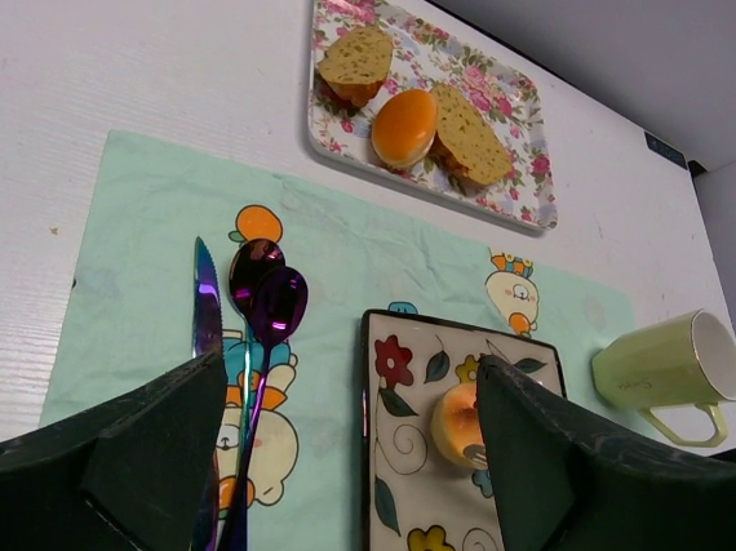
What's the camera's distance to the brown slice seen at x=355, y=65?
Depth: 43.4 cm.
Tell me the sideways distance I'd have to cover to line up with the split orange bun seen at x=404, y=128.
3.5 cm to the right, roughly.
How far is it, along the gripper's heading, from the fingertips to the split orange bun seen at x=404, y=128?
30.5 cm forward.
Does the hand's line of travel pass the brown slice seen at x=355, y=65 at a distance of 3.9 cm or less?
no
